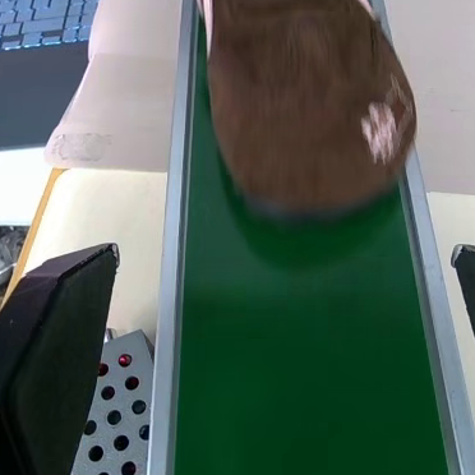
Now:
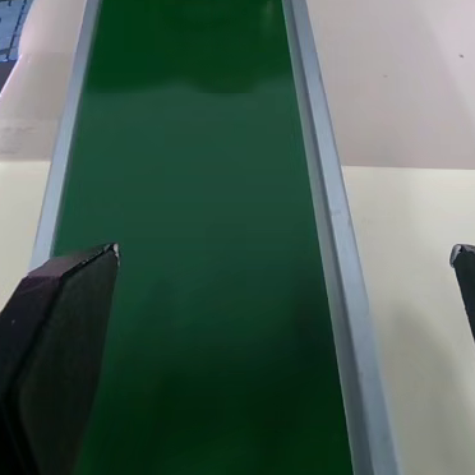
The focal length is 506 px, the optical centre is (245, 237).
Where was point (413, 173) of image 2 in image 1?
out of view
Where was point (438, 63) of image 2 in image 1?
out of view
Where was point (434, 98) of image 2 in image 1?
out of view
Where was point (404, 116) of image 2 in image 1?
[470, 144]
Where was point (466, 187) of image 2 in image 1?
out of view
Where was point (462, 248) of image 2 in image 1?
on the gripper
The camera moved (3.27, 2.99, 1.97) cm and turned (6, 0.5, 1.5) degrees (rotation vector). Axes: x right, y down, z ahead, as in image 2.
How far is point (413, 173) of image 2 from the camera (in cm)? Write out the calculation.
Match in image 1: out of view, so can't triangulate
Depth ~ 19.9 cm
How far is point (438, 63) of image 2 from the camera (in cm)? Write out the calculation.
Match in image 1: out of view, so can't triangulate
Depth ~ 22.9 cm
